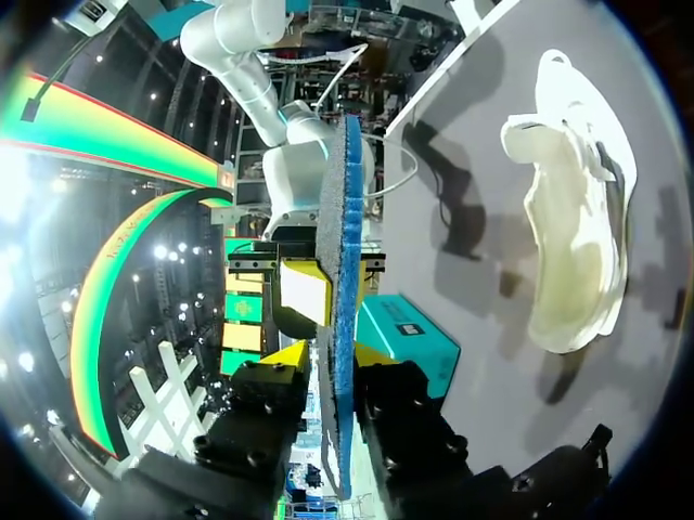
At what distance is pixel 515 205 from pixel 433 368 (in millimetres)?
323

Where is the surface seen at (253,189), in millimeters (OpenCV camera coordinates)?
(-903, -736, 2202)

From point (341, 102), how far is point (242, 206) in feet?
5.709

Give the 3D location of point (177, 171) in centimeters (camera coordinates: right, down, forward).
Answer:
(-311.6, -168.6, 335.9)

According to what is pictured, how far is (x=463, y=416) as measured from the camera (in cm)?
31.8

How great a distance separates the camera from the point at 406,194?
0.696m

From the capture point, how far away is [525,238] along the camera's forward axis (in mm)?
238

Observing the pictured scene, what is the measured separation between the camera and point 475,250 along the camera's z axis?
359mm

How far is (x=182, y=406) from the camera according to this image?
129.75 inches

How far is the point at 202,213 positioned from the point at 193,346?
11.369 feet

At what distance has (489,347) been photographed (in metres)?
0.298

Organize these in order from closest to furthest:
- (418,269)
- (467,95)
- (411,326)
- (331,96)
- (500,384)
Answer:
(500,384)
(467,95)
(411,326)
(418,269)
(331,96)

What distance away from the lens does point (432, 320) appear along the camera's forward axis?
508 mm

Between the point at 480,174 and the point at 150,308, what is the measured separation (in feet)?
17.951

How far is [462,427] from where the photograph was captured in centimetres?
31.0

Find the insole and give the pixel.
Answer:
(338, 271)

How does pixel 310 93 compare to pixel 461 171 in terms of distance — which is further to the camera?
pixel 310 93

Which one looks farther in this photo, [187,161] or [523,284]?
[187,161]
